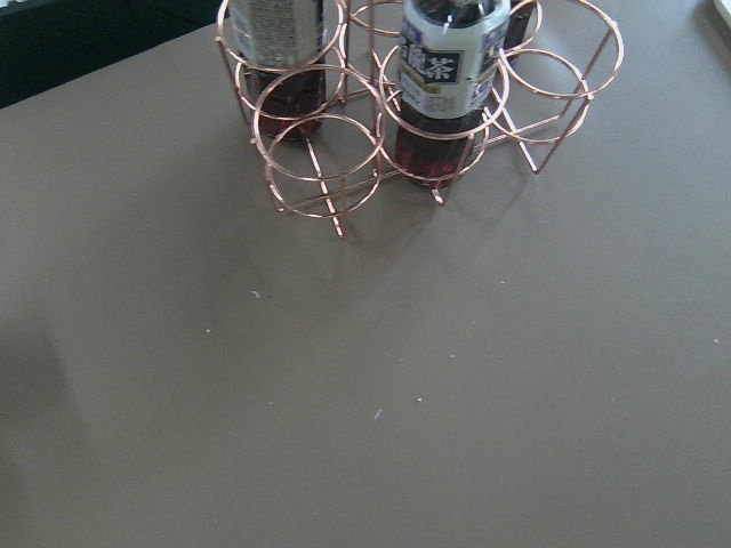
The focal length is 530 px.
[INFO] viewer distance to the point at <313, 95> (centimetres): 42
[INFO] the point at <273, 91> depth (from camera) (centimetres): 40
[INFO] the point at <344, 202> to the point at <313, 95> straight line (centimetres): 9
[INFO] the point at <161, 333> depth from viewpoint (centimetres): 42
